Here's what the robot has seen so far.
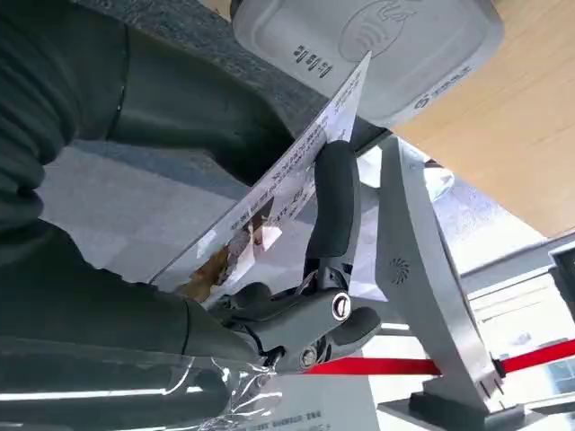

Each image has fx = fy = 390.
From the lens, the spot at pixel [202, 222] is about 1.82 m away.
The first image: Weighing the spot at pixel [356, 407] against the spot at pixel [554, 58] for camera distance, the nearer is the spot at pixel [554, 58].
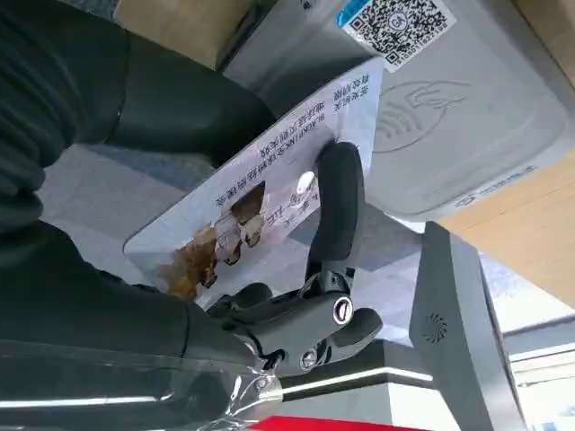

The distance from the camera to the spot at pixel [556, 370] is 2.85 m.
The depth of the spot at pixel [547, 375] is 2.93 m.
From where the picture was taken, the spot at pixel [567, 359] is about 2.77 m away.
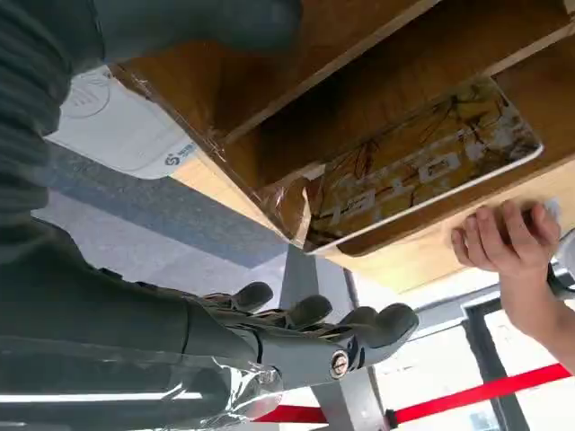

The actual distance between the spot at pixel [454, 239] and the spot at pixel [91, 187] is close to 1.34 m.
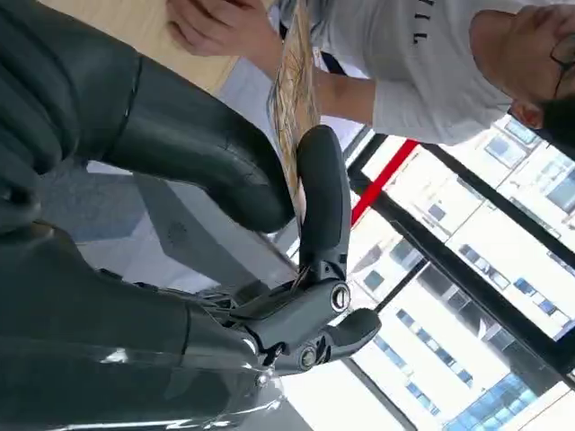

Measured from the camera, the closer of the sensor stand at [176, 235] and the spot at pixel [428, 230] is the sensor stand at [176, 235].
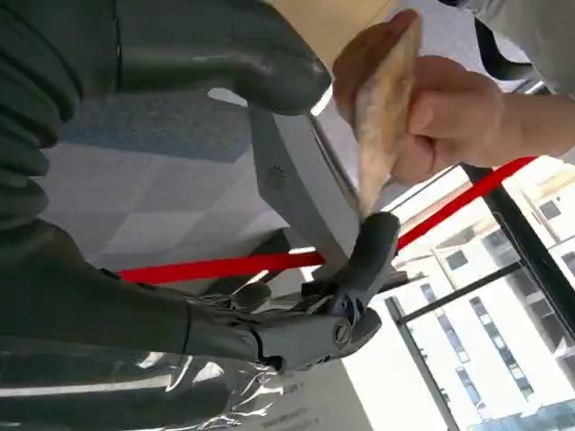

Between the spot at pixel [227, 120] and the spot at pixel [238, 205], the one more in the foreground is the spot at pixel [227, 120].
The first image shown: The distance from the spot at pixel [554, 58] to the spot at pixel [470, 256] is 2.95 m.
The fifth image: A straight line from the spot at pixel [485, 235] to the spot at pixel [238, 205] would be 2.19 m long.
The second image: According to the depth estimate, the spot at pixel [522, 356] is 2.77 m from the camera.
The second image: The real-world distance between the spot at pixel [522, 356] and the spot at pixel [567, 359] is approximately 0.36 m.
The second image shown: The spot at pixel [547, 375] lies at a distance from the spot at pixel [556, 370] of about 0.11 m.
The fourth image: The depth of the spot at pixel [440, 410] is 3.39 m.
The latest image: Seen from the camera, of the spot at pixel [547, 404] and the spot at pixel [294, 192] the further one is the spot at pixel [547, 404].
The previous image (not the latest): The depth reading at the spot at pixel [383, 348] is 3.66 m.
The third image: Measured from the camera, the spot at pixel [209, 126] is 0.13 m away.
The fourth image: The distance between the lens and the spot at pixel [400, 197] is 3.49 m.
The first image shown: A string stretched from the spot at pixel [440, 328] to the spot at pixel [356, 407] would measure 2.03 m.
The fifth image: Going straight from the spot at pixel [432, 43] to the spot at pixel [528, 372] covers 2.70 m.
